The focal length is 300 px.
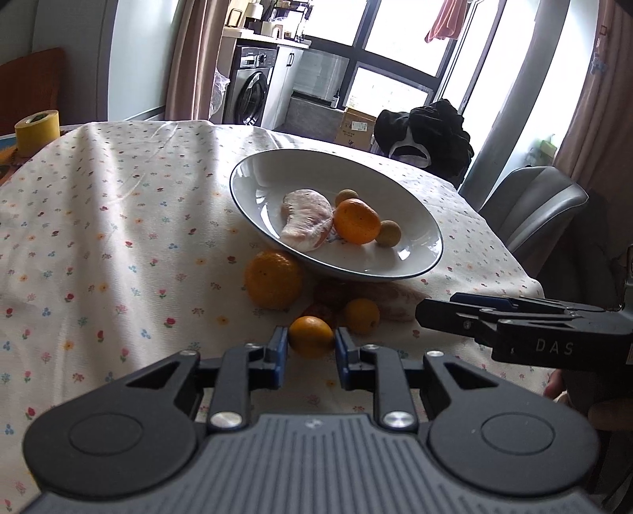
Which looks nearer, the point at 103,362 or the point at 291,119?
the point at 103,362

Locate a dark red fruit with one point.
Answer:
(321,311)

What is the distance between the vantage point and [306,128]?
2.657 metres

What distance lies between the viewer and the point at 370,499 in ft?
0.123

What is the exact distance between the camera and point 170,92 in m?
0.913

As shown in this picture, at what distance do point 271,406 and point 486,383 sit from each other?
11.7 cm

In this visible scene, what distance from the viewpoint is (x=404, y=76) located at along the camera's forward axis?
7.265 ft

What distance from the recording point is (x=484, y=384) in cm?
7.0

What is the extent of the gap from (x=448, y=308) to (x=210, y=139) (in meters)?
0.358

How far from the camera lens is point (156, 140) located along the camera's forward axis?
13.79 inches

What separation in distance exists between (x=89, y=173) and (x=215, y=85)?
4.163 ft

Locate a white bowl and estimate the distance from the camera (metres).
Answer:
(253, 186), 0.271 metres

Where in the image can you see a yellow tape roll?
(38, 131)

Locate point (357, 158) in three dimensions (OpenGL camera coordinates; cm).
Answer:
(7.7, 18.0, -47.8)

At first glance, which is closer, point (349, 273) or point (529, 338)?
point (529, 338)

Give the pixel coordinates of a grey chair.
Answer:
(542, 210)

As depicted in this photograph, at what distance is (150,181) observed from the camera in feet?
0.895

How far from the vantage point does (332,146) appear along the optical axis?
0.492 metres

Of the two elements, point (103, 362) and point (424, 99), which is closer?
point (103, 362)

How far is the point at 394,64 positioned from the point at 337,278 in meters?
2.788

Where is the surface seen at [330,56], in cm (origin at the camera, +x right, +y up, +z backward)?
(17.2, 195.9, -227.7)
